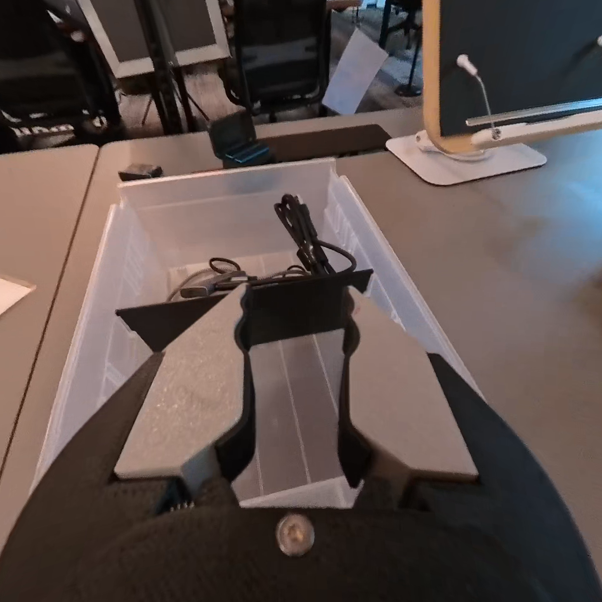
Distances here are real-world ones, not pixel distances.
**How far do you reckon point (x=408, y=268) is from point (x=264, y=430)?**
roughly 24.5 cm

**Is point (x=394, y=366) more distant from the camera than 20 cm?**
no

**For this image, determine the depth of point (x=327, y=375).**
roughly 27.7 cm

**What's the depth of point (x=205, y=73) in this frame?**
roughly 337.2 cm

